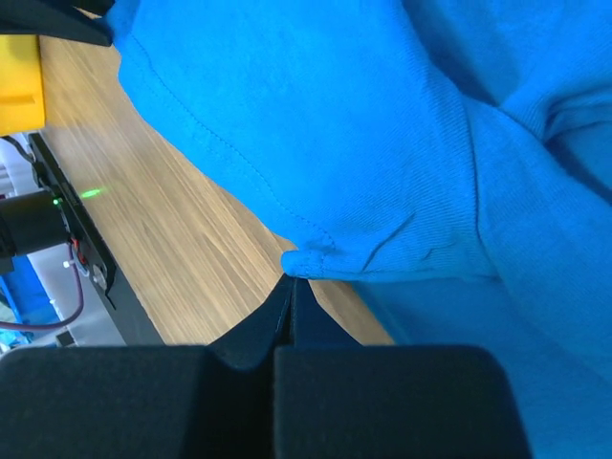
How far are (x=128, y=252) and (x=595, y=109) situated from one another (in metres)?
0.346

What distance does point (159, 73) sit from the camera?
0.147 metres

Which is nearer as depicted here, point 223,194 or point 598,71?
point 598,71

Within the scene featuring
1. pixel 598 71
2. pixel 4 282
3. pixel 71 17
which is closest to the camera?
pixel 598 71

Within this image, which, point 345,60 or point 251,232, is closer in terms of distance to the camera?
point 345,60

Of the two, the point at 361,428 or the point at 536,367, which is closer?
the point at 361,428

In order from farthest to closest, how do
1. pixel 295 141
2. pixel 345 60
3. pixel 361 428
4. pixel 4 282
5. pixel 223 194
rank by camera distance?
1. pixel 4 282
2. pixel 223 194
3. pixel 295 141
4. pixel 345 60
5. pixel 361 428

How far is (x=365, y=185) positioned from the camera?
4.00 inches

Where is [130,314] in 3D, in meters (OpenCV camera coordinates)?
(-0.189, 0.087, 0.399)

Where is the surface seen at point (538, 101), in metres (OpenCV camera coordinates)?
(0.045, -0.026, 0.073)

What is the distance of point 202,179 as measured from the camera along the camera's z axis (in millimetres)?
207

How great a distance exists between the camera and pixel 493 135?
2.97 inches

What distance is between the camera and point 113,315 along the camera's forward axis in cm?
45.1

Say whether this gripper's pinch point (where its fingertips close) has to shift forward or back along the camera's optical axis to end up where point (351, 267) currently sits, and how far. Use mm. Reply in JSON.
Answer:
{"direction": "back", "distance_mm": 32}

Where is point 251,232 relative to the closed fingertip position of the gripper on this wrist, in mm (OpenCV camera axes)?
(-23, -19, 41)

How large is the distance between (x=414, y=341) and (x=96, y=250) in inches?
14.39

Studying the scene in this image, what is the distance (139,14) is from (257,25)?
0.070 meters

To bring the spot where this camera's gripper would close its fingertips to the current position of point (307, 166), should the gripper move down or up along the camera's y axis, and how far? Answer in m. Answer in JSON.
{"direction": "up", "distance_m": 0.039}

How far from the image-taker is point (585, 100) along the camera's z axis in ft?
0.237

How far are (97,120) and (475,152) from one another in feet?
0.967

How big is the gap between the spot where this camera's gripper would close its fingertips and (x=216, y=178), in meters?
0.051

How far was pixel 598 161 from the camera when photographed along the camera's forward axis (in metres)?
0.081

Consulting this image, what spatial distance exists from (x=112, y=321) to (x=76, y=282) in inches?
3.22

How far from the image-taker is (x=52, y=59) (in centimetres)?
31.3

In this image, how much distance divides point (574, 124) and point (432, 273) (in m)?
0.046

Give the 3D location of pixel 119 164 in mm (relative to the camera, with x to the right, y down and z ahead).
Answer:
(-143, -51, 285)

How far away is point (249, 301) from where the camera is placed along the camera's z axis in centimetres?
21.5
